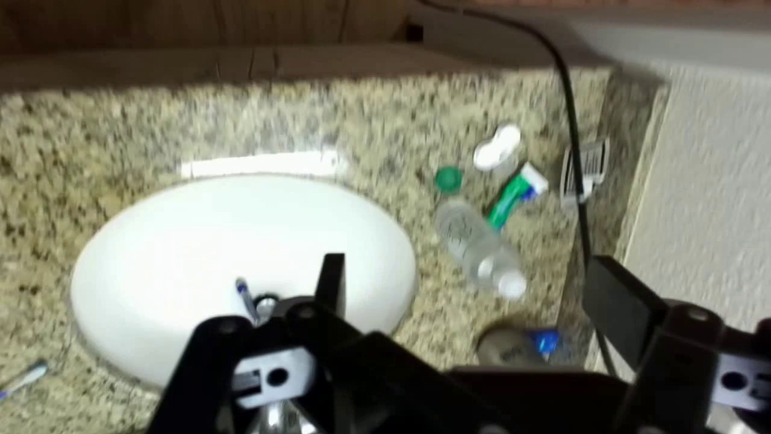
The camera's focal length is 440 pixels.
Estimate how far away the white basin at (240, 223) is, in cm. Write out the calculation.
Actual size ≈ 40.7 cm
Opposite edges: (71, 308), (405, 231)
Apparent size = √((405 − 71)² + (308 − 231)²) = 343 px
Depth = focal length × actual size / apparent size = 440 × 40.7 / 343 = 52.2 cm
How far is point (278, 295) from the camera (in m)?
0.59
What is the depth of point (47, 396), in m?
0.55
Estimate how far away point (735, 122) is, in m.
0.47
